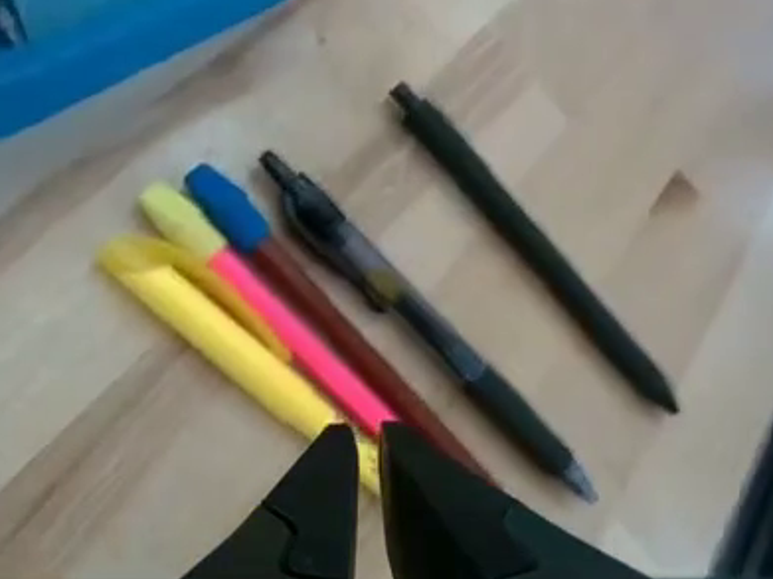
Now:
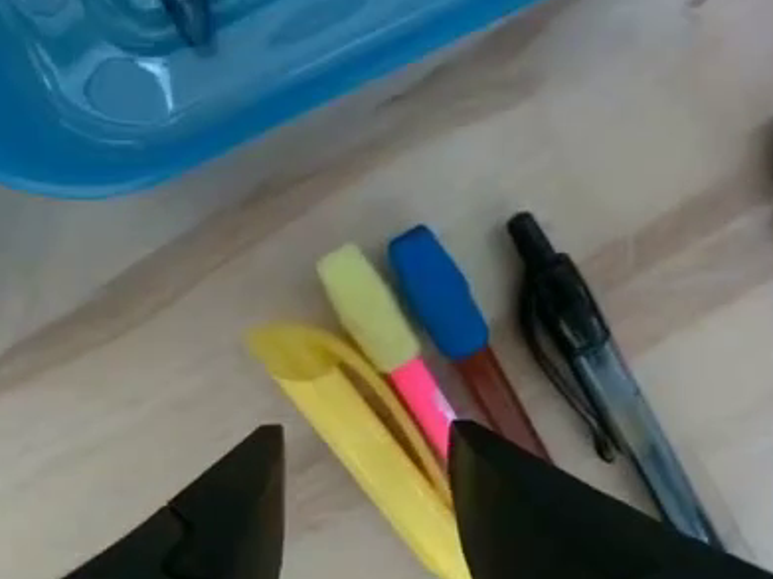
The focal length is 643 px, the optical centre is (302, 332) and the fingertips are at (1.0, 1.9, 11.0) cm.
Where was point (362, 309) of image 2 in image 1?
[177, 217]
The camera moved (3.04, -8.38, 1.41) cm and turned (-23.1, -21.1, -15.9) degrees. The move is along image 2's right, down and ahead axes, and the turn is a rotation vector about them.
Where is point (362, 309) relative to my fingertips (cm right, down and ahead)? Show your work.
Same point in image 1: (177, 217)
Lens distortion: small
Corrected for the turn = (177, 217) rotated by (23.1, 21.1, 15.9) degrees = (501, -92)
Shift in y = -92 - 309 = -401 px
Pixels from centre = -92 - 332 = -424 px
Depth = (focal length * move down - pixels from centre * move ahead) / shift = (643 * (-8.38) - (-424) * 1.41) / (-401) = (-5388.34 - (-597.84)) / (-401) = -4790.5 / (-401) = 11.9 cm
Right of the camera = (x - centre x) * depth / focal length = (362 - 302) * 11.9 / 643 = 1.1 cm
Down from the camera = (y - centre y) * depth / focal length = (309 - 332) * 11.9 / 643 = -0.4 cm
Offset = (right, down, depth) - fingertips = (1.1, -0.4, 11.9) - (1.0, 1.9, 11.0) = (0.1, -2.3, 0.9) cm
Would closing now pinch that exact spot? no
